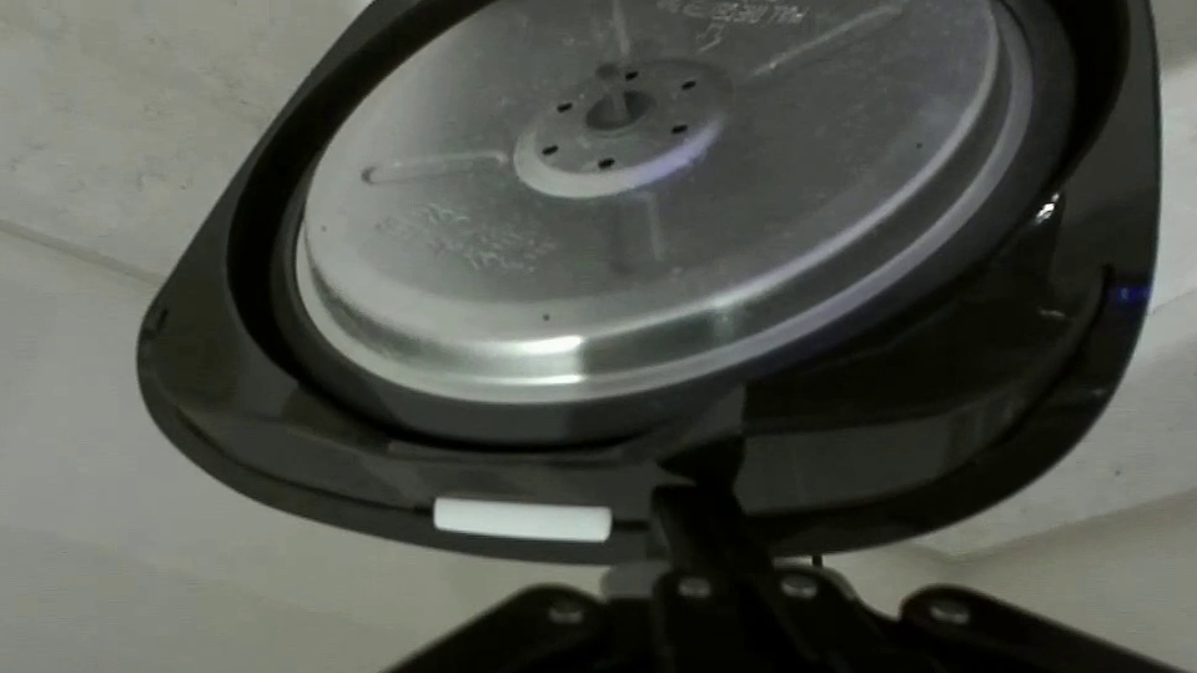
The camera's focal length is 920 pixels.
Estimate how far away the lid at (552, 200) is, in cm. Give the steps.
Physical size ≈ 16.3 cm
Endpoints: (307, 200), (984, 200)
Size in pixels = 984 − 307 = 677 px
Depth = focal length × physical size / size in pixels = 920 × 16.3 / 677 = 22.2 cm
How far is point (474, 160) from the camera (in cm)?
24.1
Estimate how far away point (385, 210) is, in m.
0.235
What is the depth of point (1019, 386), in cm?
14.8
